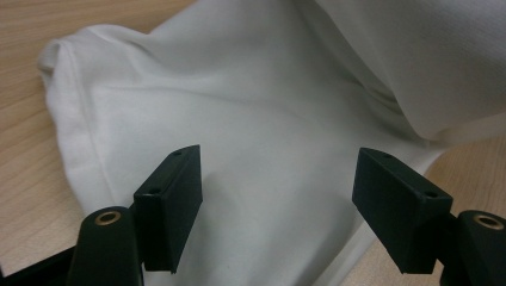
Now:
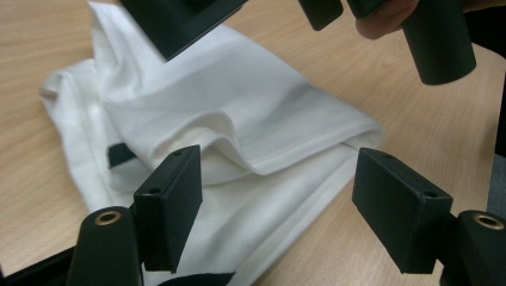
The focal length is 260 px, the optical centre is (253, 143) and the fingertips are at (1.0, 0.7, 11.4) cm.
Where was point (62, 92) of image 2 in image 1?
[59, 67]
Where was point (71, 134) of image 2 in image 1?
[66, 123]
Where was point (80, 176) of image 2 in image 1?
[77, 176]
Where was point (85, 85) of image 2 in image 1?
[89, 59]
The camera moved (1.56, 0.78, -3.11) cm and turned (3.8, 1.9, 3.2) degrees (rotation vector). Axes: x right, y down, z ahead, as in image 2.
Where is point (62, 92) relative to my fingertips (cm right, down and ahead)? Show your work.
Match in image 1: (59, 67)
Lens distortion: small
Without the rotation = (59, 67) rotated by (-3.8, -1.9, -3.2) degrees = (45, 95)
Parallax in x = 45 - 62 = -17 px
Pixels from centre = 45 - 253 = -208 px
Depth = (focal length * move right - pixels from centre * move ahead) / parallax = (260 * 1.56 - (-208) * (-3.11)) / (-17) = (405.6 - 646.88) / (-17) = -241.28 / (-17) = 14.2 cm
Right of the camera = (x - centre x) * depth / focal length = (62 - 253) * 14.2 / 260 = -10.4 cm
Down from the camera = (y - centre y) * depth / focal length = (92 - 143) * 14.2 / 260 = -2.8 cm
Offset = (right, down, depth) - fingertips = (-10.4, -2.8, 14.2) - (1.0, 0.7, 11.4) = (-11.4, -3.5, 2.8) cm
Between the fingers? no
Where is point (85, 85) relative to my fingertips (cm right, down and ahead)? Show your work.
Match in image 1: (89, 59)
Lens distortion: small
Without the rotation = (89, 59) rotated by (-3.8, -1.9, -3.2) degrees = (76, 86)
Parallax in x = 76 - 85 = -9 px, too small to triangulate
Depth by eye ~ 15.2 cm
Right of the camera = (x - centre x) * depth / focal length = (85 - 253) * 15.2 / 260 = -9.8 cm
Down from the camera = (y - centre y) * depth / focal length = (85 - 143) * 15.2 / 260 = -3.4 cm
Offset = (right, down, depth) - fingertips = (-9.8, -3.4, 15.2) - (1.0, 0.7, 11.4) = (-10.8, -4.1, 3.8) cm
Between the fingers? no
